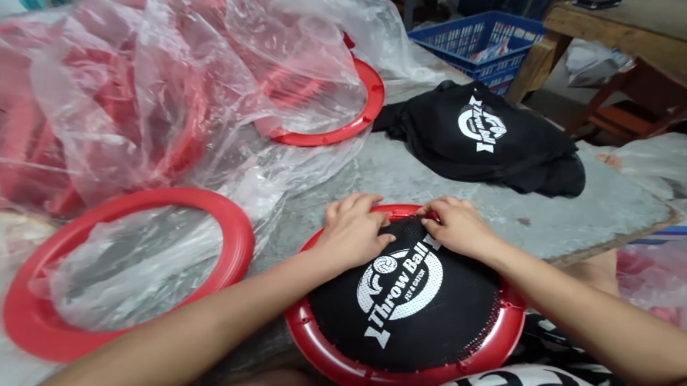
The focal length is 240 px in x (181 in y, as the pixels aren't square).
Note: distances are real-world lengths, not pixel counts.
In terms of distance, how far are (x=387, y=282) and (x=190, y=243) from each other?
298 mm

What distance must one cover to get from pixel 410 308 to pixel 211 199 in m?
0.371

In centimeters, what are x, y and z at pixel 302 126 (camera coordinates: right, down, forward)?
(-8.1, -18.4, 55.4)

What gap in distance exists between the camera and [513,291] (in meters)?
0.251

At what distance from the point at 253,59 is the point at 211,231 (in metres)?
0.514

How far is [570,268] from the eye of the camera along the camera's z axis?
40.2 cm

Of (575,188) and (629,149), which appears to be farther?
(629,149)

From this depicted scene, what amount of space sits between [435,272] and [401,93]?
581mm

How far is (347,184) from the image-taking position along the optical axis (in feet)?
1.469

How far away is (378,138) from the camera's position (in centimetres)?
52.1

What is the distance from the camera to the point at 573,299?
7.53 inches

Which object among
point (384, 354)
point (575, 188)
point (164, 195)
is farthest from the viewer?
point (164, 195)

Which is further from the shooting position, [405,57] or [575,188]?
[405,57]

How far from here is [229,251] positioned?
1.197 ft

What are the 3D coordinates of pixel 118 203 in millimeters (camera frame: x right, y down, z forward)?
(-351, 26, 459)

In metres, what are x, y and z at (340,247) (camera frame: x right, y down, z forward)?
(-0.002, 0.081, 0.272)

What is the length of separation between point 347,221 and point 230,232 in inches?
7.45

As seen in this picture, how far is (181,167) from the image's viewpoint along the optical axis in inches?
17.58

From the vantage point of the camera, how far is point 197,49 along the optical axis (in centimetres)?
48.7

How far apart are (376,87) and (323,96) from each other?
0.121 meters

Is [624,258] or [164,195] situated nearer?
[164,195]

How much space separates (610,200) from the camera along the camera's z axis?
331mm

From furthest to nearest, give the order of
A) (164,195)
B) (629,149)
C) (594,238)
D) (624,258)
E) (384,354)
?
1. (629,149)
2. (624,258)
3. (164,195)
4. (594,238)
5. (384,354)
